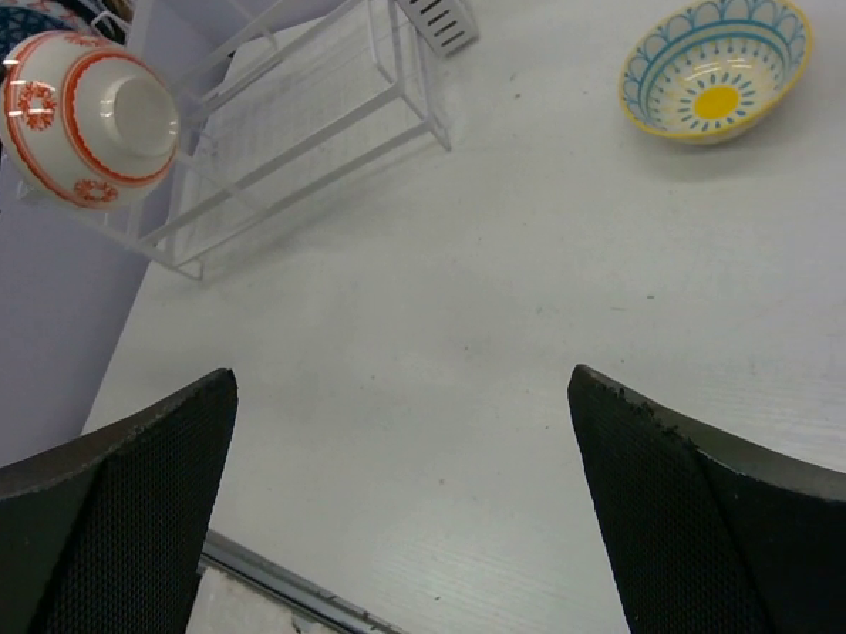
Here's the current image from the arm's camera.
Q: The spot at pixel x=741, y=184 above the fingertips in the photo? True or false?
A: True.
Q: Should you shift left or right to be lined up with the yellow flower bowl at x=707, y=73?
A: From what I can see, right.
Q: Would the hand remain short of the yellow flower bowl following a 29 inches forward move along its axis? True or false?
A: False
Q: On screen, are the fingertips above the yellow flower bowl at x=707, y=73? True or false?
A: False.
